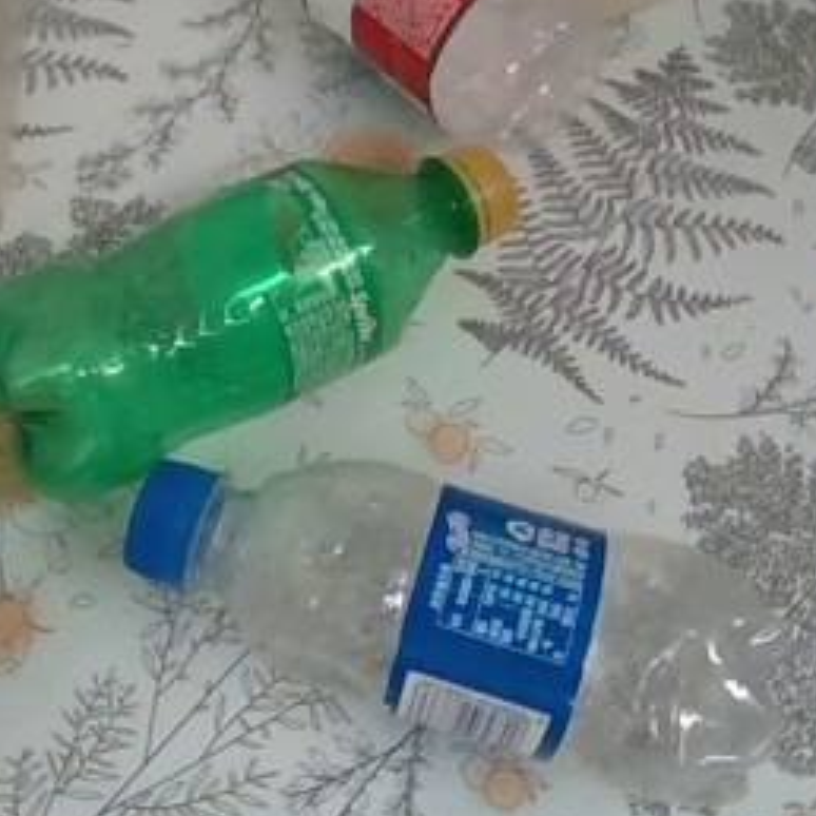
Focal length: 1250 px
[request] What is the distance between the camera and the blue cap at x=178, y=494 (inches)? Tell me briefly.
[reply] Looks like 12.1 in.
[request] Tell me the width of the blue label at x=510, y=583 in the real world. Use inches. Tell me briefly.
[reply] Around 1.6 in, I'd say.
[request] I need the actual distance from the blue cap at x=178, y=494 to the blue label at x=510, y=583, not the on-screen one. Use inches. Tell me briefly.
[reply] roughly 3.3 in
[request] When you look at this picture and think about how far things are from the camera, which would you say is nearer, the yellow cap at x=494, y=194 or the blue label at x=510, y=583? Tell me briefly.
[reply] The nearer one is the blue label.
